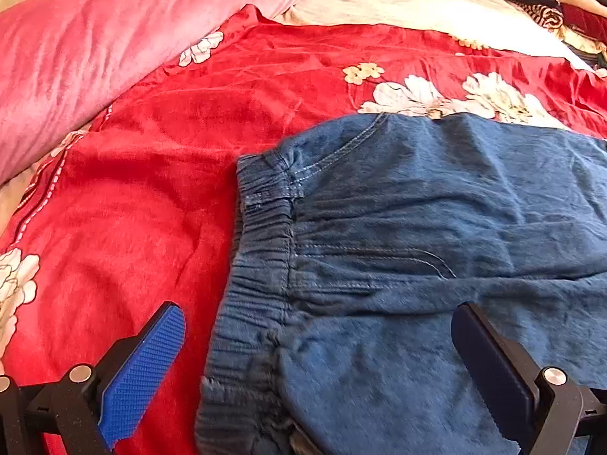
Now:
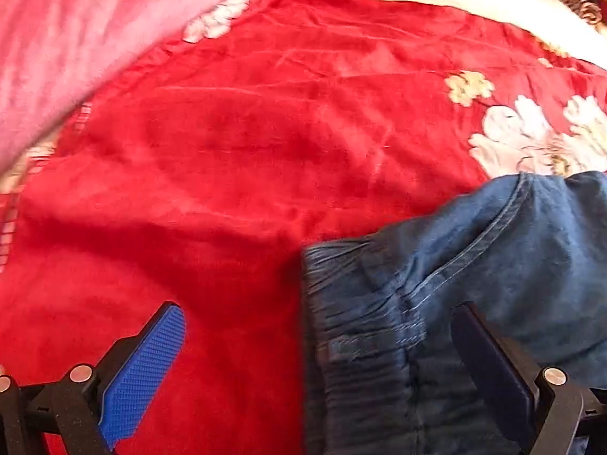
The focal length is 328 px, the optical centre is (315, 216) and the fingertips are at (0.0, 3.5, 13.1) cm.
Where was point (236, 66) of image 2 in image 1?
[211, 78]
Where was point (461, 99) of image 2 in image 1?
[353, 80]
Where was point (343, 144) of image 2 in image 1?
[268, 110]
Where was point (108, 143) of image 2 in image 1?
[129, 121]
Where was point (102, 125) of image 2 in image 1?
[124, 113]
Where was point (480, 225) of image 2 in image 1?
[346, 139]
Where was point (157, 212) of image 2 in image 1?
[160, 148]
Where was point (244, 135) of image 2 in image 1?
[210, 110]
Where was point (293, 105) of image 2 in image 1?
[239, 92]
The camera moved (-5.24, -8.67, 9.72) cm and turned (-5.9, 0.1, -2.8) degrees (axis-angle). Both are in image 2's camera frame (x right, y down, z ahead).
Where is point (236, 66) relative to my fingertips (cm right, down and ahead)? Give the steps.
In image 1: (211, 78)
Lens distortion: too large to triangulate
Depth by eye ~ 23.9 cm
Right of the camera ~ -6.4 cm
Down from the camera ~ -12.1 cm
Offset = (right, down, depth) - fingertips = (-6.4, -12.1, 23.9) - (0.0, 3.5, 13.1) = (-6.4, -15.6, 10.8) cm
Is that point where the fingertips would close? no
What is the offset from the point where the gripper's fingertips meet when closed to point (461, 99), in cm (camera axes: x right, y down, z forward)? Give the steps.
In image 1: (353, 80)
Lens distortion: too large to triangulate
Depth by eye ~ 19.7 cm
Right of the camera ~ 9.8 cm
Down from the camera ~ -7.9 cm
Offset = (right, down, depth) - fingertips = (9.8, -7.9, 19.7) - (0.0, 3.5, 13.1) = (9.8, -11.4, 6.6) cm
Is that point where the fingertips would close? no
